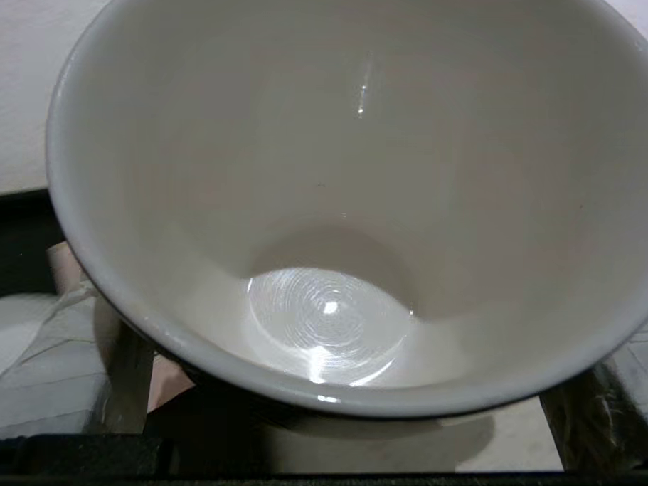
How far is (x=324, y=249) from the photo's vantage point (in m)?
0.138

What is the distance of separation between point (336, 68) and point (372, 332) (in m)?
0.072

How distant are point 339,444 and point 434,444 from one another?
0.121 feet

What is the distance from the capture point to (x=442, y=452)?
0.180 metres

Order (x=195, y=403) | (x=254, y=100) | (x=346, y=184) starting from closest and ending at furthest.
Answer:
(x=254, y=100), (x=346, y=184), (x=195, y=403)

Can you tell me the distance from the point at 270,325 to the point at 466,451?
104mm

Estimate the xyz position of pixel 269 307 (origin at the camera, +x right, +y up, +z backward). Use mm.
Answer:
(-16, -18, -132)

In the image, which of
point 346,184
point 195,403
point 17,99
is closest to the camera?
point 346,184

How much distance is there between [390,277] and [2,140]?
228mm

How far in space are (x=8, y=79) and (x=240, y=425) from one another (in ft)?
0.797

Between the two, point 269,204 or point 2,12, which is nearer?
point 269,204

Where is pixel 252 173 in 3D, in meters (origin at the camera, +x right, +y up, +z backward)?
(-0.019, 0.018, -0.120)

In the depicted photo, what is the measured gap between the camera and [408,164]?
0.409ft

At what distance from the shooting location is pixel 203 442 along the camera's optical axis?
0.567 ft

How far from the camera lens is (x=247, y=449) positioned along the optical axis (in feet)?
0.568

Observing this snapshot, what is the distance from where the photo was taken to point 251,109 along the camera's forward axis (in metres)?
0.110

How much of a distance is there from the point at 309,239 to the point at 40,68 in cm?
23.2

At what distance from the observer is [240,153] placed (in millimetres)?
114

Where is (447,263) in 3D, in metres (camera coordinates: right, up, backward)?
(0.032, -0.005, -0.125)

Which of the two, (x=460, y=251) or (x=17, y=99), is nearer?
(x=460, y=251)

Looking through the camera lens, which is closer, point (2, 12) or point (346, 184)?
point (346, 184)

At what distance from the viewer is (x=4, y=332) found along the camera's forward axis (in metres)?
0.178

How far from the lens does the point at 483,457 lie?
0.180 m
